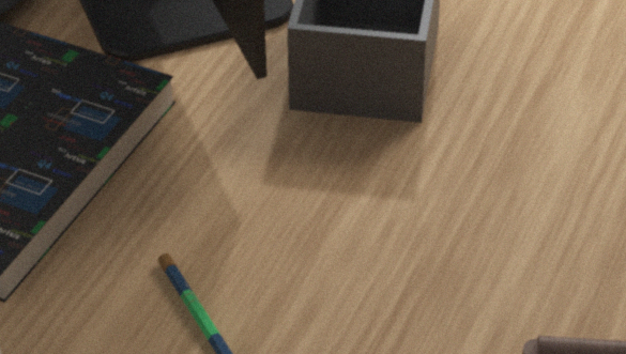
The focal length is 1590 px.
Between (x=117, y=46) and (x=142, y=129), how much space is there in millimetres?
108

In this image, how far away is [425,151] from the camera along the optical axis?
123.4cm

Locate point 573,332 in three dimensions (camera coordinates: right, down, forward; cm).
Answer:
(17.9, 10.7, 109.6)

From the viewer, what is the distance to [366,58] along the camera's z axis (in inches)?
48.17

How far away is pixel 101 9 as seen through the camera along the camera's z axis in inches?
53.40

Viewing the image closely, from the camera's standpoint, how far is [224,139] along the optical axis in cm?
124.6

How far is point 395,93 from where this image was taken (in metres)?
1.243

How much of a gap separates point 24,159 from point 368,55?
27.4cm

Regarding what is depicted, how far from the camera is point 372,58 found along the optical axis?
1.222 metres

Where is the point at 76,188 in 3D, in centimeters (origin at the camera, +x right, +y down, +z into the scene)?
(-17.5, 0.9, 117.1)

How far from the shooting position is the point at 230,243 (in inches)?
45.74

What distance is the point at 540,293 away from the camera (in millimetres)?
1122

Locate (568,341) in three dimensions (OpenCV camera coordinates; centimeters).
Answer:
(14.0, 9.0, 86.7)

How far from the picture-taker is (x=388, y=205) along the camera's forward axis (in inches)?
46.83
